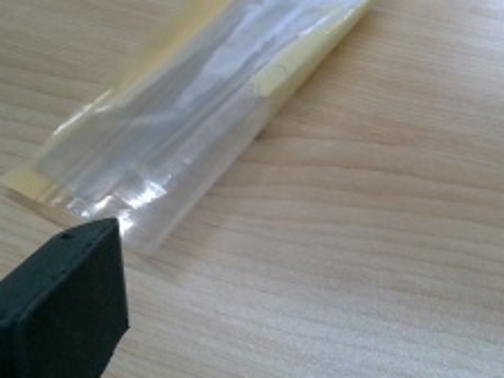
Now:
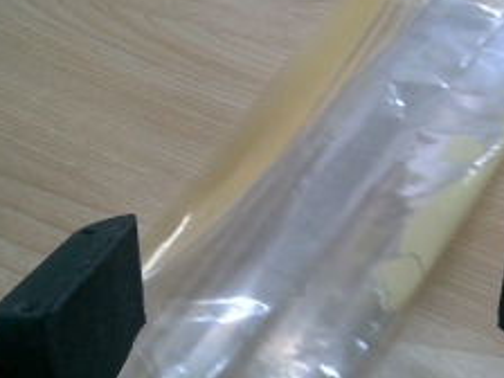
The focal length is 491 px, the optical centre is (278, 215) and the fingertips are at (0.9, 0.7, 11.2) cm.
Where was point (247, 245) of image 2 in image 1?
[177, 84]
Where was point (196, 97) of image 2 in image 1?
[142, 3]
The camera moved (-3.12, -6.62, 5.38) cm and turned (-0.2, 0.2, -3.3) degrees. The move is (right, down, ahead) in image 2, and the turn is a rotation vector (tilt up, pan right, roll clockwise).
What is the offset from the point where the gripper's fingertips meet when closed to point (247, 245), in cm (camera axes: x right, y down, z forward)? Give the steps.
Match in image 1: (177, 84)
Lens distortion: small
Corrected for the turn = (177, 84) rotated by (0.2, -0.2, 3.3) degrees = (183, 76)
Shift in y = 76 - 245 = -169 px
Pixels from centre = 76 - 215 = -139 px
Depth = (focal length × move down - pixels from centre × move ahead) / shift = (491 × (-6.62) - (-139) × 5.38) / (-169) = (-3250.42 - (-747.82)) / (-169) = -2502.6 / (-169) = 14.8 cm
Right of the camera = (x - centre x) × depth / focal length = (247 - 278) × 14.8 / 491 = -0.9 cm
Down from the camera = (y - centre y) × depth / focal length = (245 - 215) × 14.8 / 491 = 0.9 cm
From the fingertips = (right, down, depth) - fingertips = (-0.9, 0.9, 14.8) - (0.9, 0.7, 11.2) = (-1.8, 0.2, 3.6) cm
Between the fingers? no
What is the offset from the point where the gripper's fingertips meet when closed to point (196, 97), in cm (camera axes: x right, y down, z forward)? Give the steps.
Match in image 1: (142, 3)
Lens distortion: small
Corrected for the turn = (142, 3) rotated by (0.2, -0.2, 3.3) degrees = (152, -7)
Shift in y = -7 - 97 = -104 px
Pixels from centre = -7 - 215 = -222 px
Depth = (focal length × move down - pixels from centre × move ahead) / shift = (491 × (-6.62) - (-222) × 5.38) / (-104) = (-3250.42 - (-1194.36)) / (-104) = -2056.06 / (-104) = 19.8 cm
Right of the camera = (x - centre x) × depth / focal length = (196 - 278) × 19.8 / 491 = -3.3 cm
Down from the camera = (y - centre y) × depth / focal length = (97 - 215) × 19.8 / 491 = -4.8 cm
From the fingertips = (right, down, depth) - fingertips = (-3.3, -4.8, 19.8) - (0.9, 0.7, 11.2) = (-4.2, -5.5, 8.6) cm
Between the fingers? no
